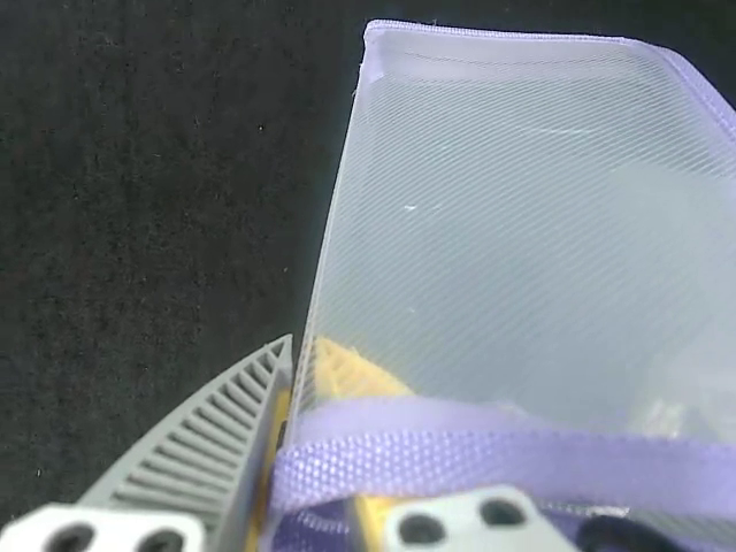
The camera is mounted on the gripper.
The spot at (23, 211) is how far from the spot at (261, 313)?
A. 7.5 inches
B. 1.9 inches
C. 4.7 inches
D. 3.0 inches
C
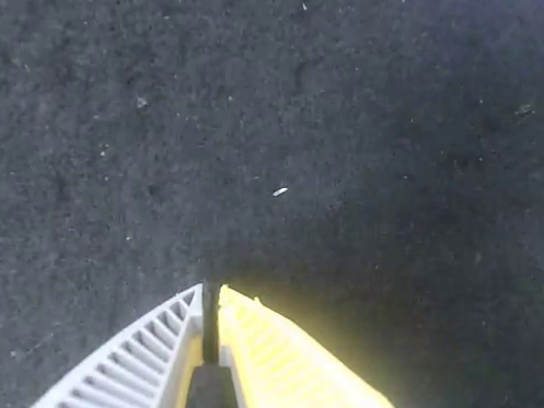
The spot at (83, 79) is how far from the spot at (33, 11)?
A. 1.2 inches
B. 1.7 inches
A
